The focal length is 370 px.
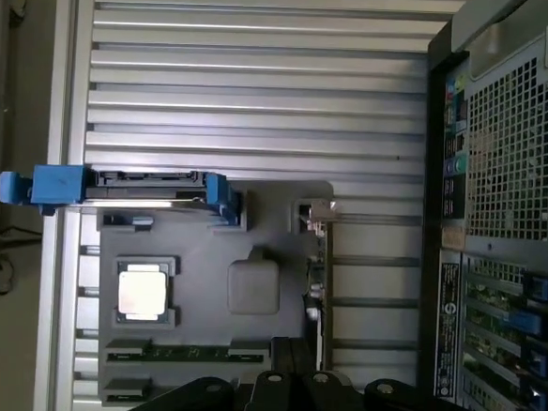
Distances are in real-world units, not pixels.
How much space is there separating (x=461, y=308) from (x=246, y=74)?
0.29 metres

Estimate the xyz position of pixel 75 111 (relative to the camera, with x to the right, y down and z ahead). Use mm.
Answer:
(-192, -91, 351)

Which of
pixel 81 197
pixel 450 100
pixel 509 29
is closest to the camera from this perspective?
pixel 81 197

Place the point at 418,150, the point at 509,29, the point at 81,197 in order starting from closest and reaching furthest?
the point at 81,197 < the point at 509,29 < the point at 418,150

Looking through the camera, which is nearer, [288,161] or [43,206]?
[43,206]

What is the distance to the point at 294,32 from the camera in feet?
1.17

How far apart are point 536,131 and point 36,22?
58.10 inches

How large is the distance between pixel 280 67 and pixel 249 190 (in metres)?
0.12

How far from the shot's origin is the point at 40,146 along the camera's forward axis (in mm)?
1176

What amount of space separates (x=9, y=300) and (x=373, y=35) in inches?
52.43

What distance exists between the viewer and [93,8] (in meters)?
0.36

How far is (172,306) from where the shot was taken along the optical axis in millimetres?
335

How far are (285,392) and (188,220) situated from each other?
262 mm

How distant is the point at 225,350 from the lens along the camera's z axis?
0.33 meters

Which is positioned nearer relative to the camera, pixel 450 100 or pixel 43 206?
pixel 43 206

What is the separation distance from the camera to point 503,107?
0.26 m

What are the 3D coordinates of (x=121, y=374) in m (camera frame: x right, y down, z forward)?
(-0.138, 0.153, 0.325)

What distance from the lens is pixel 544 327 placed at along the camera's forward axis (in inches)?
8.21

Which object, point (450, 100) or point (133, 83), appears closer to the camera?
point (450, 100)

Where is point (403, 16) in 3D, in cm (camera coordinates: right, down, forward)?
(12.5, -18.2, 35.9)

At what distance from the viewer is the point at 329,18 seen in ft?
1.18

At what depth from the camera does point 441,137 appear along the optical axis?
0.34 meters
